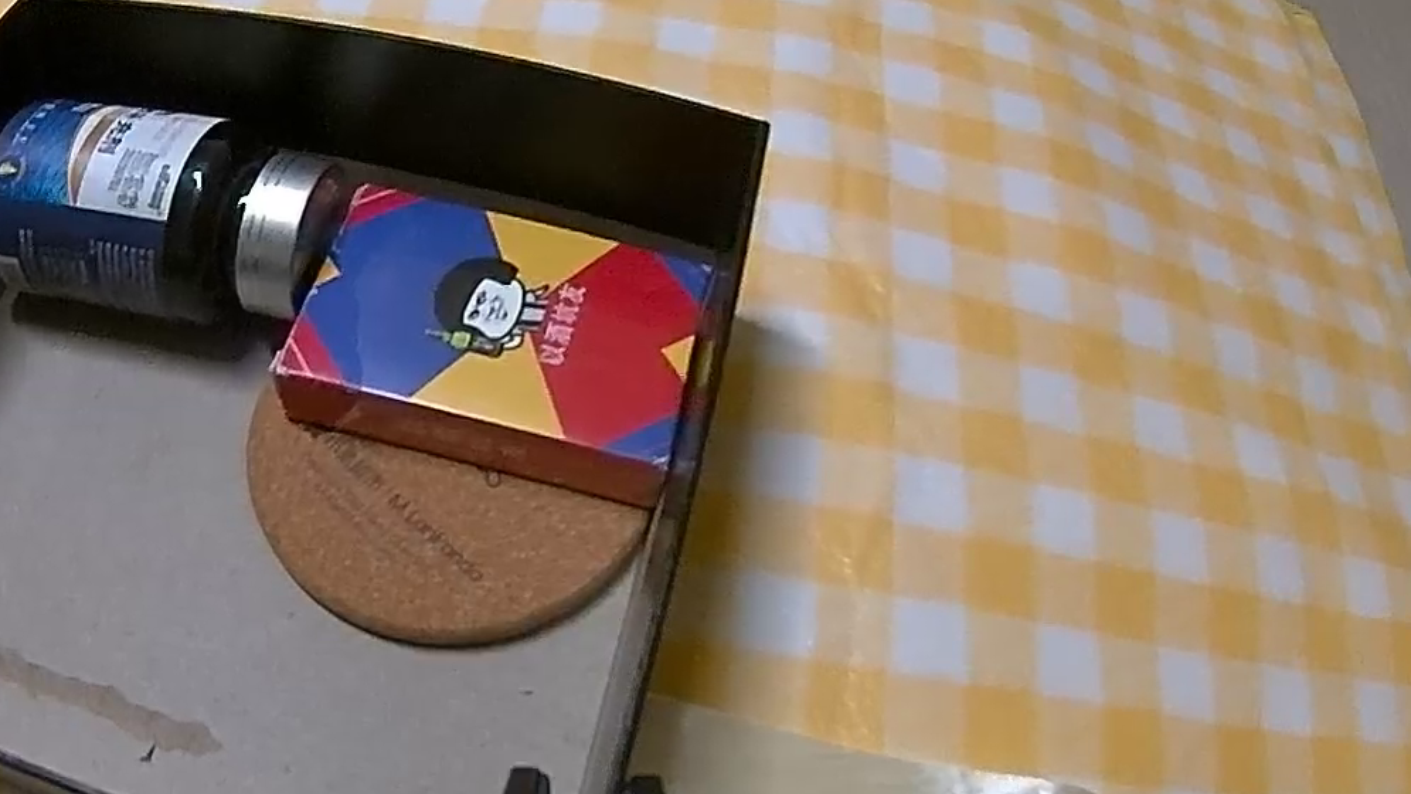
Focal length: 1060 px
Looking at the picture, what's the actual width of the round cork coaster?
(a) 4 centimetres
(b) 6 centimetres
(a) 4 centimetres

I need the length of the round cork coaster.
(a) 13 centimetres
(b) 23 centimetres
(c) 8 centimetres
(c) 8 centimetres

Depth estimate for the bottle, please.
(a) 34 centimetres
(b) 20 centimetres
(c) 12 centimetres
(b) 20 centimetres

